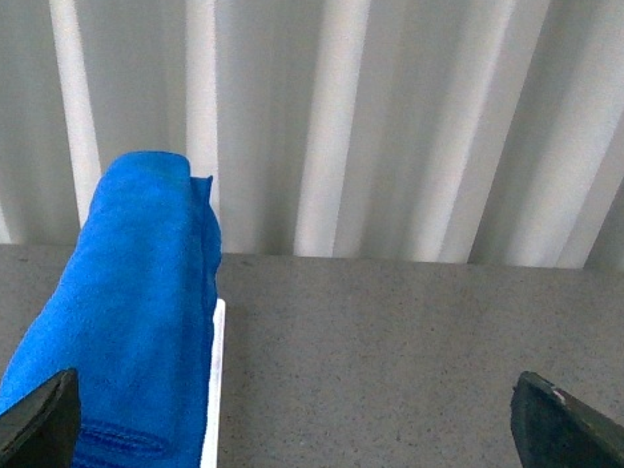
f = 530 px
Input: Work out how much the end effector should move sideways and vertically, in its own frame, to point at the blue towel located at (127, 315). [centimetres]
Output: Move 8.1 centimetres left and 11.7 centimetres down.
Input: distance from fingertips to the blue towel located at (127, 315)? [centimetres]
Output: Around 24.7 centimetres, I'd say.
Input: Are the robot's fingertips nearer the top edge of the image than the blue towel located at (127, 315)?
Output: No.
